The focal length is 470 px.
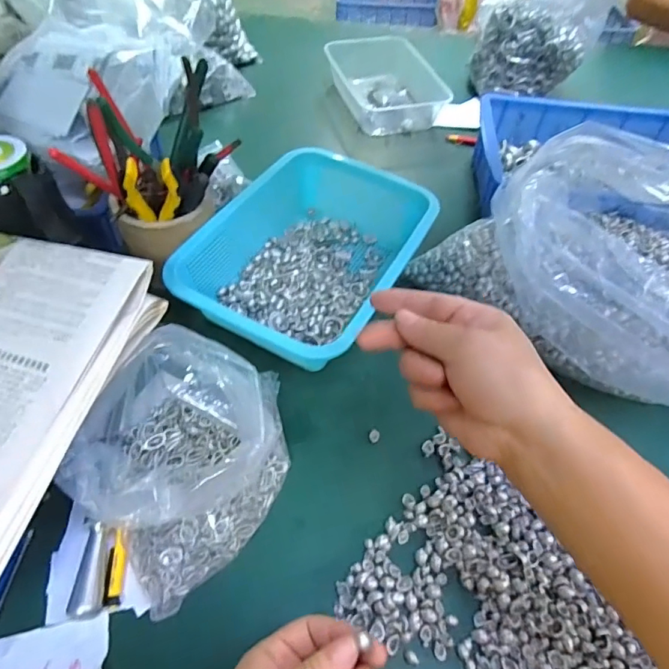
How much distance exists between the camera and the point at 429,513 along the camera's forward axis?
0.381 m

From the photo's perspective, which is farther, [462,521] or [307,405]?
[307,405]

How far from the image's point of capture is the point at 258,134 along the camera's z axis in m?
0.714

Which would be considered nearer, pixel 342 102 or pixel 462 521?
pixel 462 521

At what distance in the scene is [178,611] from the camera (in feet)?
1.101

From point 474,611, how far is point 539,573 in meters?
0.058

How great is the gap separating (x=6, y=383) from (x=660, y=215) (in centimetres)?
62.3

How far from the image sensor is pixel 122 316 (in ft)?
1.130

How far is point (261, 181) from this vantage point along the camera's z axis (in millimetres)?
533

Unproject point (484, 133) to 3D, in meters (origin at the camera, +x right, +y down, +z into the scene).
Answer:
(0.192, -0.258, 0.601)

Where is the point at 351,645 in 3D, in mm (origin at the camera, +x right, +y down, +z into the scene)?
(9, 174, 262)

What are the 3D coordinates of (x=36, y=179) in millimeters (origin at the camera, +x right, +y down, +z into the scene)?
(-232, -120, 366)

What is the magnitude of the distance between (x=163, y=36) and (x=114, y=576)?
559 mm

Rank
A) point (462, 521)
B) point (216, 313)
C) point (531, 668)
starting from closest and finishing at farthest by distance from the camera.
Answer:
point (531, 668) → point (462, 521) → point (216, 313)

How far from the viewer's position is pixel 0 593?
0.334 m

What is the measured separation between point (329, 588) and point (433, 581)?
3.07 inches

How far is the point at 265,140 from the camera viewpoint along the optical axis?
2.309 feet

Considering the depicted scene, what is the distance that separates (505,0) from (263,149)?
0.427m

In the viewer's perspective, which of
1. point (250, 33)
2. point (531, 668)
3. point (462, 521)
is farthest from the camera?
point (250, 33)

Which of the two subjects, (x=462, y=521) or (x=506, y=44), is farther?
(x=506, y=44)

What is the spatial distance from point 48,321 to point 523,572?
0.395 m

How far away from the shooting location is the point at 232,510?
0.363 metres

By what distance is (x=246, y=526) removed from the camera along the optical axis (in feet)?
1.197
